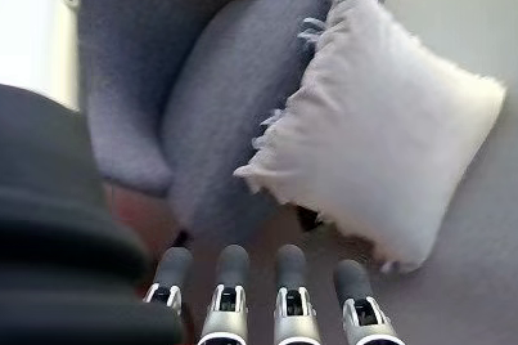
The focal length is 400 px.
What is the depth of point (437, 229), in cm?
77.4
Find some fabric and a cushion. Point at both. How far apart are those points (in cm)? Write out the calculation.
Fabric: at (243, 70), depth ≈ 83.0 cm
Cushion: at (372, 147), depth ≈ 68.9 cm
Gap in the image plane ≈ 28.0 cm
Depth gap = 83.0 − 68.9 = 14.1 cm
Straight-line distance = √(gap in the image plane² + depth gap²) = √(28.0² + 14.1²) = 31.3 cm
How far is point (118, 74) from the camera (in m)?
1.18
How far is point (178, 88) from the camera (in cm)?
115.5
